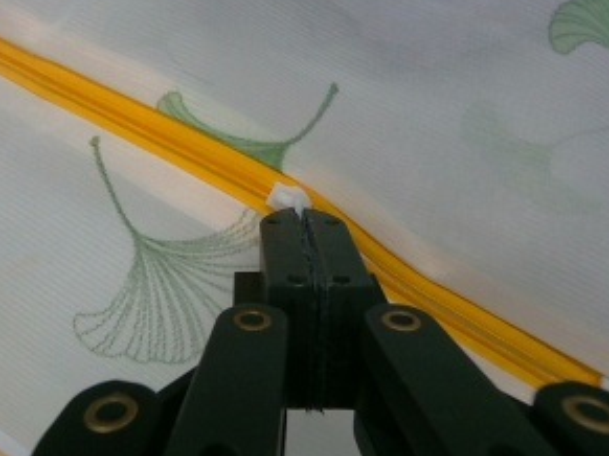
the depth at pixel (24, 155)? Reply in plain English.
Its depth is about 15.0 centimeters.
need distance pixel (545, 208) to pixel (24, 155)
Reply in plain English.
approx 17.7 centimeters
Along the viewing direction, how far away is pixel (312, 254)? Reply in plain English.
Looks like 9.3 centimeters.
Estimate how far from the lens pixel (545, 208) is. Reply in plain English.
Somewhere near 15.4 centimeters.
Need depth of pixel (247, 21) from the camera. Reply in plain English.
Close to 17.8 centimeters.
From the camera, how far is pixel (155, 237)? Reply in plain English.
Pixel (155, 237) sits about 14.5 centimeters away.
